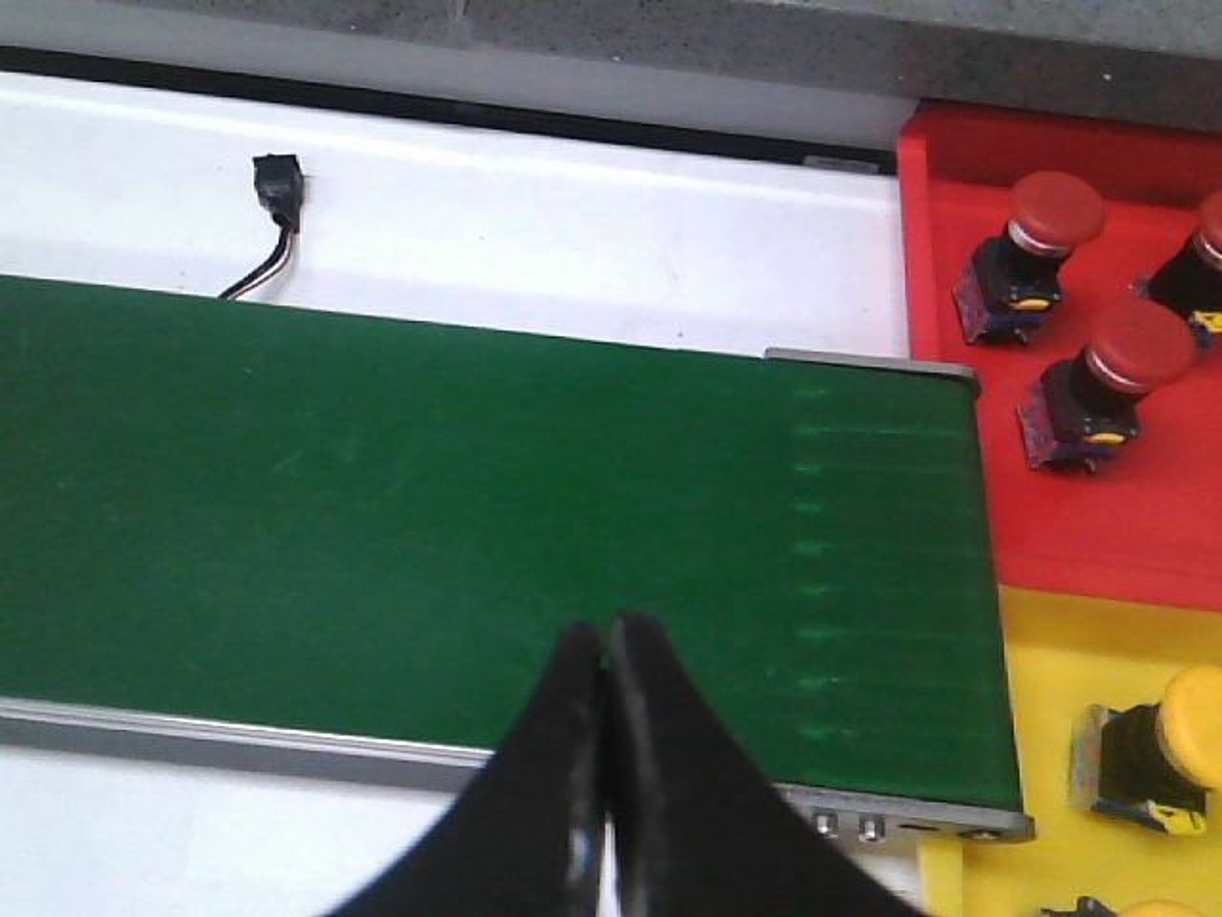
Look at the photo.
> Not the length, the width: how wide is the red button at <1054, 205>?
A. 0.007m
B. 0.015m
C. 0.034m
C
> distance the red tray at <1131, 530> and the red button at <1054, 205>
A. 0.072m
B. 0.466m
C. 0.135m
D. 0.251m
C
